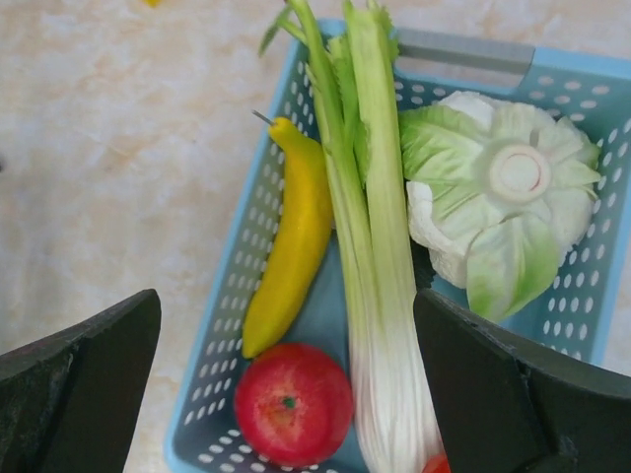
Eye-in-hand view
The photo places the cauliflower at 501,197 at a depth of 23 centimeters.
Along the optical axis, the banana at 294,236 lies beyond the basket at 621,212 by 7 centimeters.
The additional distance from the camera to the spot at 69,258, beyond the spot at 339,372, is 10 centimeters.
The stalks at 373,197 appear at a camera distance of 26 centimeters.
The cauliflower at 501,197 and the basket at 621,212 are 6 centimeters apart.
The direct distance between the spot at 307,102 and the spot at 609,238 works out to 20 centimeters.
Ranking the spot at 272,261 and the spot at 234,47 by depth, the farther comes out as the spot at 234,47.
